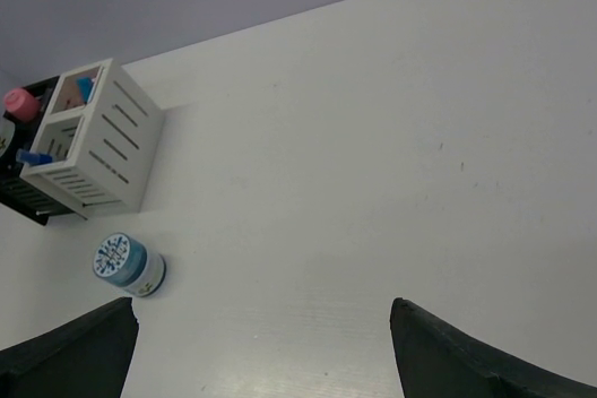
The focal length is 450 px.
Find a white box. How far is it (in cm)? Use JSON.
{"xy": [102, 141], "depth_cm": 61.0}
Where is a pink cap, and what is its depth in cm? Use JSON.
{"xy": [18, 102], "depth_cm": 66.0}
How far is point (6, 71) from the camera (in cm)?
93.5
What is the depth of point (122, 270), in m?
0.54
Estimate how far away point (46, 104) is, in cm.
66.4
